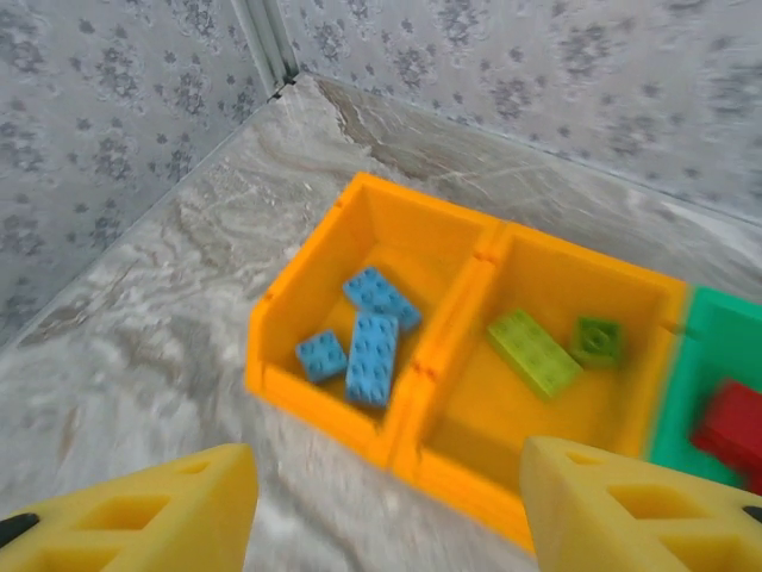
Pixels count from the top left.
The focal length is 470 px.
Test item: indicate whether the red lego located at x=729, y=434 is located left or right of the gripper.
Right, that's it.

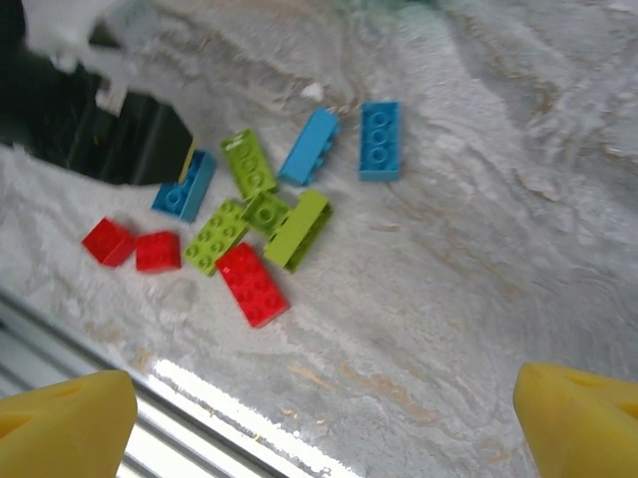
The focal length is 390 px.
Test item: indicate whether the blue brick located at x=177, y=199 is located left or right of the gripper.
Left, that's it.

